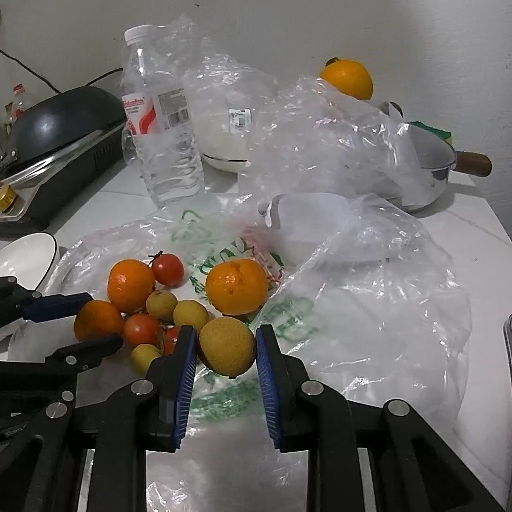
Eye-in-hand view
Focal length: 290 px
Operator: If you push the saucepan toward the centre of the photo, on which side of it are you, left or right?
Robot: right
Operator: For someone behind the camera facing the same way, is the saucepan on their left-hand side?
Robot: no
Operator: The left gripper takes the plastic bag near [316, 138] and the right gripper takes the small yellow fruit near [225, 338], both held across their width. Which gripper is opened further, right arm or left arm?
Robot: left arm
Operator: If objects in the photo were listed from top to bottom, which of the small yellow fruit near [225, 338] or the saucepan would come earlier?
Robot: the saucepan
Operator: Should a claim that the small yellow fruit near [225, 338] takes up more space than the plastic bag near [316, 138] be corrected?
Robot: yes
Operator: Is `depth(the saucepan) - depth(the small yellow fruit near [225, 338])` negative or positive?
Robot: positive
